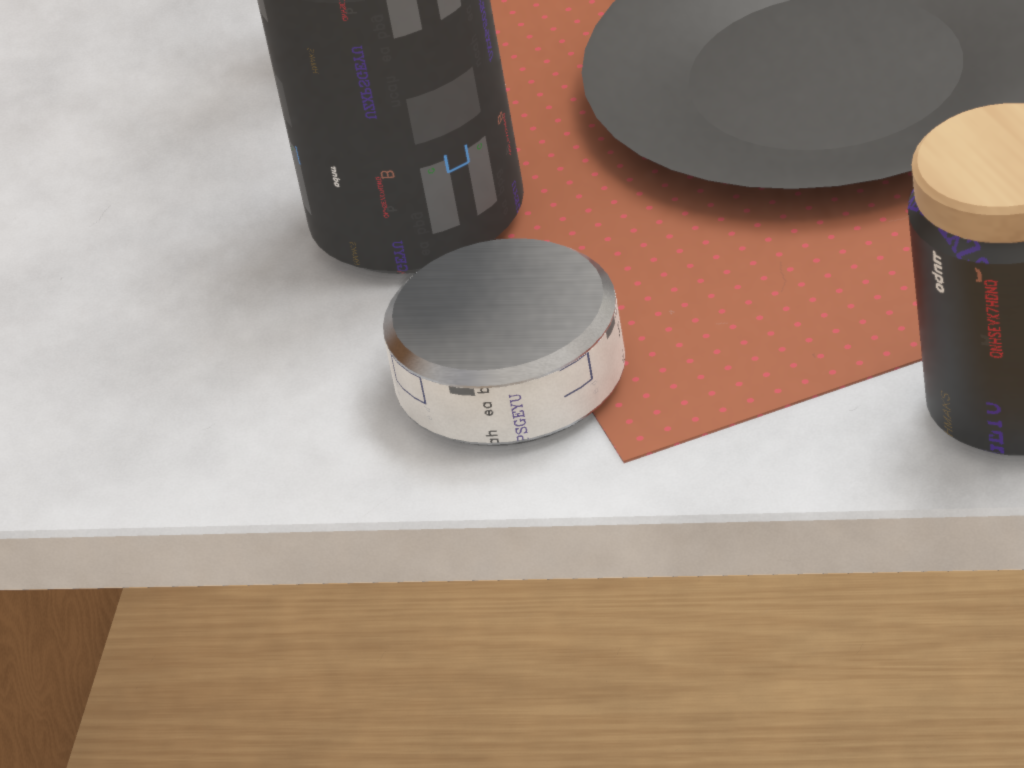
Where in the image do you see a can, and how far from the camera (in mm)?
(504, 342), 1262 mm

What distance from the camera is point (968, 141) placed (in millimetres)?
1192

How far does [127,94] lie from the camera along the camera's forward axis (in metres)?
1.491

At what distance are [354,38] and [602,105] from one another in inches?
5.84

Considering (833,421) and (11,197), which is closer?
(833,421)

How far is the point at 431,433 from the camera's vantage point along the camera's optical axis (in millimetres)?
1286

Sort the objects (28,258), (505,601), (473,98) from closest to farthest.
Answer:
(473,98), (28,258), (505,601)

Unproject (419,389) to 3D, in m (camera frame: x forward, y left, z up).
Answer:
(1.267, 0.033, -0.002)

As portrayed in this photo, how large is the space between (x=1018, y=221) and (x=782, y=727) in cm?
112.3

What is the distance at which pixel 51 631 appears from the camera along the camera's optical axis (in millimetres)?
2298

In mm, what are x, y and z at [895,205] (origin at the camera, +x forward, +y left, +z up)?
(1350, -146, 68)

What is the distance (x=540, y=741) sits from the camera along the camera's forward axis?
227.4 centimetres

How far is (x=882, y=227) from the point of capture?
1.340 metres

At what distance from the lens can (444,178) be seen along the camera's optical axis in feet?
4.368

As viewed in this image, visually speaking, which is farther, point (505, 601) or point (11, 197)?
point (505, 601)

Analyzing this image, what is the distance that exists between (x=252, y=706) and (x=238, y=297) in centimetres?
100.4

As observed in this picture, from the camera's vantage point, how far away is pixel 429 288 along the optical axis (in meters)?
1.293

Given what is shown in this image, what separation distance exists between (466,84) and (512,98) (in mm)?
129
